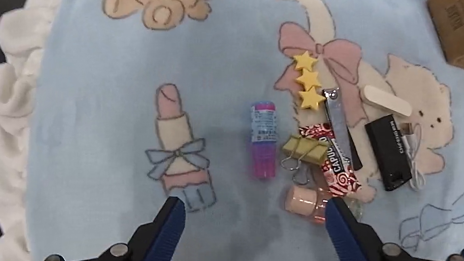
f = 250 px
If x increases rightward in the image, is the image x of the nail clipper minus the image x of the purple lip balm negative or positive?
positive
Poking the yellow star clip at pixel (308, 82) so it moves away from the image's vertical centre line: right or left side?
left
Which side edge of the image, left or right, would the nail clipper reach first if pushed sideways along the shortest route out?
right
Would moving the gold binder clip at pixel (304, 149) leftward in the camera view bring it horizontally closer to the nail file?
no
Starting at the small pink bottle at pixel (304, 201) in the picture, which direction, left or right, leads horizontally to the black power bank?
right
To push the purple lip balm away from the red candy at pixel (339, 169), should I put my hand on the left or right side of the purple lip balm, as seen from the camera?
right
